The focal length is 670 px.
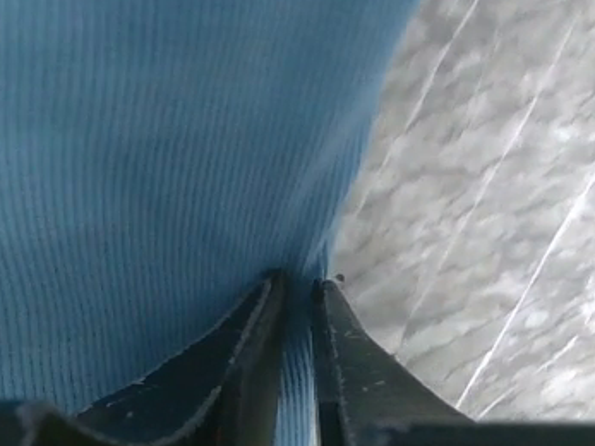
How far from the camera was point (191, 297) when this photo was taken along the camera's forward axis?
0.14 metres

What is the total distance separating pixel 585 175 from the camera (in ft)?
0.63

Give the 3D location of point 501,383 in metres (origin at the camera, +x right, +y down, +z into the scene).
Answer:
(0.067, 0.052, 0.217)

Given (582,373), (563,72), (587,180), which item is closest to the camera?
(563,72)

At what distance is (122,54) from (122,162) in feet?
0.07

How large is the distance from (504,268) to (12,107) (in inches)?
5.45

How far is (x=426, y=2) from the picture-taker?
143mm

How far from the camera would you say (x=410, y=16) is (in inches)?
5.60

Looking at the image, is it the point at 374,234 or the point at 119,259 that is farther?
the point at 374,234

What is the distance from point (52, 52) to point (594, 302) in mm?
188

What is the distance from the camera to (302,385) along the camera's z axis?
164 mm

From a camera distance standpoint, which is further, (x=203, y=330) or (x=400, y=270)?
(x=400, y=270)

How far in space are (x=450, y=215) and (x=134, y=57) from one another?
0.09m

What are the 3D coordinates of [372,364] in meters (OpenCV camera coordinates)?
(0.011, 0.020, 0.095)

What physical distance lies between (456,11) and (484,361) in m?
0.11

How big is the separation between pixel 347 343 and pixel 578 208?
12.4cm

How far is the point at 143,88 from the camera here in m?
0.12

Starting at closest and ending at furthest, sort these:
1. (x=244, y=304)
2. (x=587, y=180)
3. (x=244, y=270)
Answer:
(x=244, y=304), (x=244, y=270), (x=587, y=180)

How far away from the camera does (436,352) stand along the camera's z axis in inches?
7.66

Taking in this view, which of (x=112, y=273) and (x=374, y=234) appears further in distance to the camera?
(x=374, y=234)

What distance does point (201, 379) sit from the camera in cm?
8.9

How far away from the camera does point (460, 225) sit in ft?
0.58

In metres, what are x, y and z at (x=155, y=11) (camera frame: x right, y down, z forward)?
(-0.024, -0.037, 0.116)
